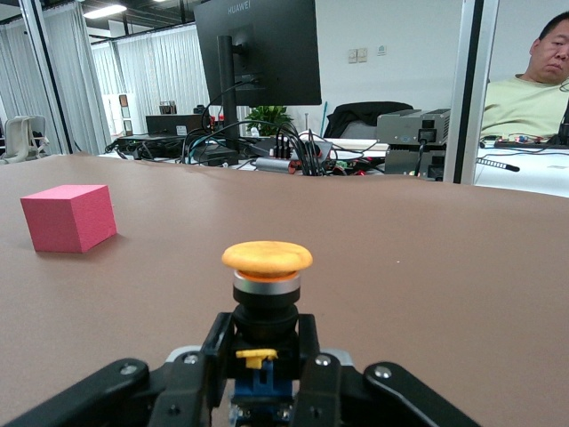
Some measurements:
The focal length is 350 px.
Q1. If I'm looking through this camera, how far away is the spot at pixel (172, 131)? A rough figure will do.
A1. 45 in from the camera.

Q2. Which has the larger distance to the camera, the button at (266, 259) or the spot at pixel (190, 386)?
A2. The button at (266, 259) lies farther out.

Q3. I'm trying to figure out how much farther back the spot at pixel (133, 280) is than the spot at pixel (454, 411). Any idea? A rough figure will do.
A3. Roughly 8 in.

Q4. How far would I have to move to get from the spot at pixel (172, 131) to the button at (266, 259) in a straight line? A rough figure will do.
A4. 44 in

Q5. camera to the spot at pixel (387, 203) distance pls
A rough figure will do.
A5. It's roughly 19 in from the lens.

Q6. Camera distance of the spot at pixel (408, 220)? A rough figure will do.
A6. Estimated at 16 in.

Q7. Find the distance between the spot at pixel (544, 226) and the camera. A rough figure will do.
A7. The depth is 15 in.

